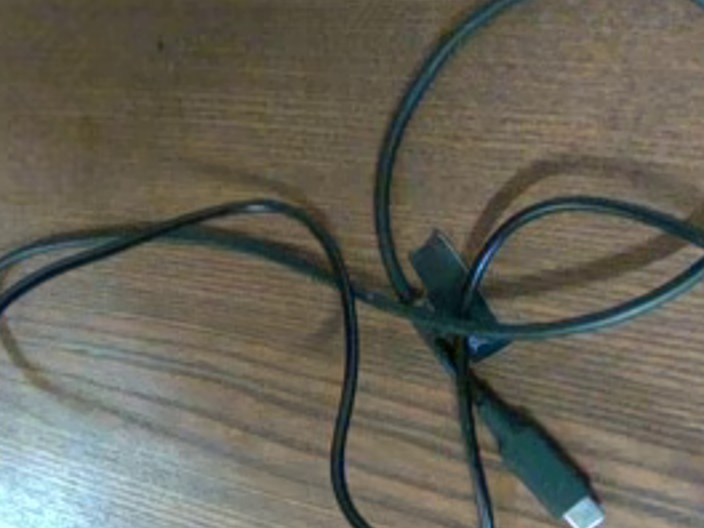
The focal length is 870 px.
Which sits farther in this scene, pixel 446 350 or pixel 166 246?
pixel 166 246

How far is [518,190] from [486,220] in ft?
0.036

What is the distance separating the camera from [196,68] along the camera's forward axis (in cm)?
27.0

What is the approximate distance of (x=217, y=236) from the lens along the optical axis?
10.53 inches

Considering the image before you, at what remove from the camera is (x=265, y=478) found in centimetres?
26.2

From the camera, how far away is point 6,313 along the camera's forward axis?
302mm

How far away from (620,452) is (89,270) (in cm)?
17.5

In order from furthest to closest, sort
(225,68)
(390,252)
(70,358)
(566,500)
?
(70,358) → (225,68) → (390,252) → (566,500)

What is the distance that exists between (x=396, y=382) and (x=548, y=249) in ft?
0.181

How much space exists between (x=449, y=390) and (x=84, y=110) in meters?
0.152

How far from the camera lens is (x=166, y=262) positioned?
27.5 centimetres

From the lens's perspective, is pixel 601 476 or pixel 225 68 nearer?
pixel 601 476

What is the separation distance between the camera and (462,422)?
23.6 centimetres

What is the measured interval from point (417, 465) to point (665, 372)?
0.069 m

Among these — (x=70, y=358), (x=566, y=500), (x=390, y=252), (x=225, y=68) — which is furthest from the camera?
(x=70, y=358)

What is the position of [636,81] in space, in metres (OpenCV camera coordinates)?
(0.068, -0.044, 0.222)

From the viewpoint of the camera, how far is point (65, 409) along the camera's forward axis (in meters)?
0.292

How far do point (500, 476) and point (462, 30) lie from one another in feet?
0.388

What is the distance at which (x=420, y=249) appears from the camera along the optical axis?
0.243 metres

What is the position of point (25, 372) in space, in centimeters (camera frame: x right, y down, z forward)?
(-11.7, 3.9, 29.9)

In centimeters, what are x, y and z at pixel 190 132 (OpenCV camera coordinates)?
(-5.1, -4.1, 27.1)

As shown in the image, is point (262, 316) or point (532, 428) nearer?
point (532, 428)

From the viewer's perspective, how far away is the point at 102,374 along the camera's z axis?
285 millimetres
